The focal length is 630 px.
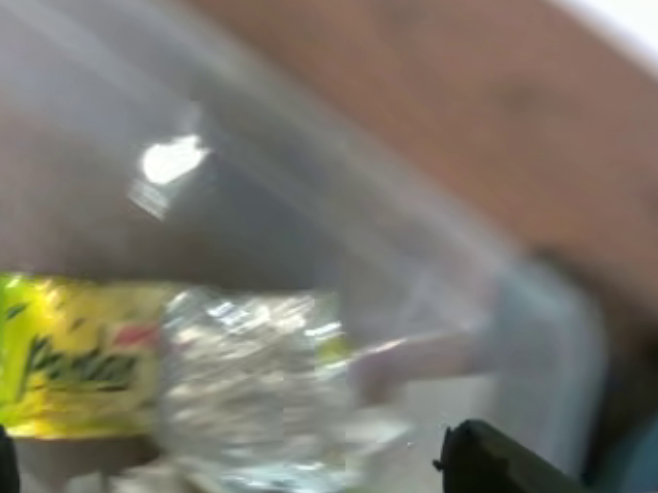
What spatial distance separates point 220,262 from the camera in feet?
0.865

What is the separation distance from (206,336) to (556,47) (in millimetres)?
315

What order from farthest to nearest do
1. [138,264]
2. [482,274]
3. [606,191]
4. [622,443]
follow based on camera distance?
[606,191]
[622,443]
[138,264]
[482,274]

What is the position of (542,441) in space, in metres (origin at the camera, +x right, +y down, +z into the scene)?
(0.059, 0.055, 0.190)

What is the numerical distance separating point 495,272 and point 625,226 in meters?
0.215

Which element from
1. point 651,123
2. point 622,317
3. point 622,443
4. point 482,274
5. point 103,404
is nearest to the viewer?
point 103,404

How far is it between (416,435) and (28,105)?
198mm

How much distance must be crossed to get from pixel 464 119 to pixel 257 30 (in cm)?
12.3

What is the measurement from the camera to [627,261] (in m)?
0.376

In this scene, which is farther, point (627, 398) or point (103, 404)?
point (627, 398)

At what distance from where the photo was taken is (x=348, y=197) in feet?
0.646

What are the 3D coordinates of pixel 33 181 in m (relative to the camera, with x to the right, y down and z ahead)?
(-0.118, -0.026, 0.237)

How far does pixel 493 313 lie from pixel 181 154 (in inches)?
5.56

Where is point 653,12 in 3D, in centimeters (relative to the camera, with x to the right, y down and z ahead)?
(18.8, -13.8, 40.1)

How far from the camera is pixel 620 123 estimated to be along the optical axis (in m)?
0.411

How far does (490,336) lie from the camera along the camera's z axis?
222mm

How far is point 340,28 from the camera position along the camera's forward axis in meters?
0.335

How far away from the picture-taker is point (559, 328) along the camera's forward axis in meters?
0.203

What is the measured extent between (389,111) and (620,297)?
159mm

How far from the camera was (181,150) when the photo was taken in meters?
0.267

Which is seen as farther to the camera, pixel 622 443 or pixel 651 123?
pixel 651 123

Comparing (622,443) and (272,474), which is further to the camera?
(622,443)

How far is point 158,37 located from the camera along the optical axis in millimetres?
178
